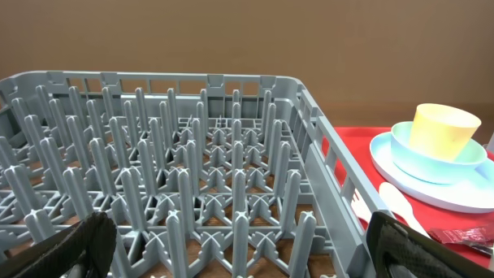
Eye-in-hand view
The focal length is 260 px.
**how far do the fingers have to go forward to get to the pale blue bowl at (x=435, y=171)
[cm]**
23.0 cm from the fingertips.

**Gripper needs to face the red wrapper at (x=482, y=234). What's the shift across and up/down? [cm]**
Roughly 27.9 cm to the right and 16.7 cm down.

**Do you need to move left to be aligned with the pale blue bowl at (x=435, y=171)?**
No

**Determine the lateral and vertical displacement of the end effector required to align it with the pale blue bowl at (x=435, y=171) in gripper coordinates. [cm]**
The sideways and vertical offset from the gripper's axis to the pale blue bowl at (x=435, y=171) is 26.7 cm to the right and 13.4 cm down.

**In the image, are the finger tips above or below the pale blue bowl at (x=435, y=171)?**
In the image, the finger tips are below the pale blue bowl at (x=435, y=171).

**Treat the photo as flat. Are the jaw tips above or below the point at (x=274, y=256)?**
In the photo, the jaw tips are above the point at (x=274, y=256).

